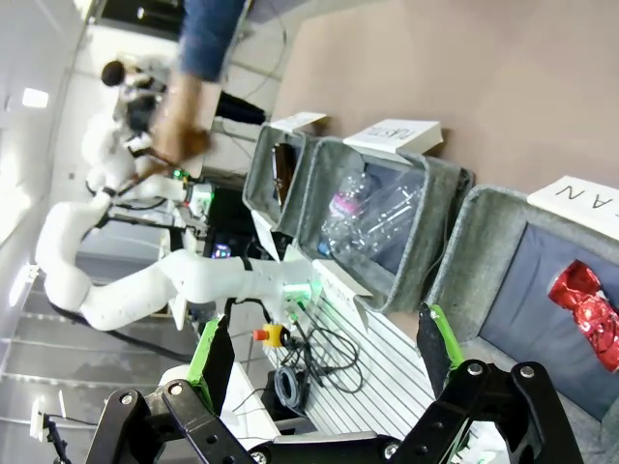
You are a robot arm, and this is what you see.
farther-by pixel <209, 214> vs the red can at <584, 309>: 67.3 inches
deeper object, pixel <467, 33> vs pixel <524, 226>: pixel <467, 33>
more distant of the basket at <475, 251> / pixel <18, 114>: pixel <18, 114>
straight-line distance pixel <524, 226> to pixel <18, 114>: 165.2 inches
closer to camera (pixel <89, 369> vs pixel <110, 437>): pixel <110, 437>
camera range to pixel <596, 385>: 10.6 inches
